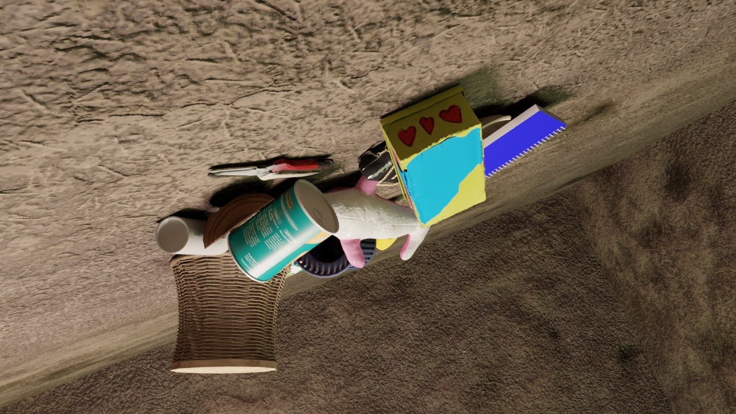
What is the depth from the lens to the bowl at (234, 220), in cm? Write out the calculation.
Opposite edges: (203, 244), (273, 197)
Actual size parallel to the image plane ≈ 11.9 cm
Size in pixels = sqrt((273 - 203)^2 + (244 - 197)^2) = 84 px
Focal length ≈ 530 px
Depth = focal length * actual size / size in pixels = 530 * 11.9 / 84 = 75.1 cm
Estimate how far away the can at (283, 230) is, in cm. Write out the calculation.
Opposite edges: (236, 264), (327, 199)
Actual size parallel to the image plane ≈ 17.3 cm
Size in pixels = sqrt((327 - 236)^2 + (264 - 199)^2) = 112 px
Depth = focal length * actual size / size in pixels = 530 * 17.3 / 112 = 81.9 cm
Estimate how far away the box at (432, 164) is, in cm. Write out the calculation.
Opposite edges: (418, 102), (464, 210)
Actual size parallel to the image plane ≈ 17.0 cm
Size in pixels = sqrt((464 - 418)^2 + (210 - 102)^2) = 117 px
Depth = focal length * actual size / size in pixels = 530 * 17.0 / 117 = 77.0 cm
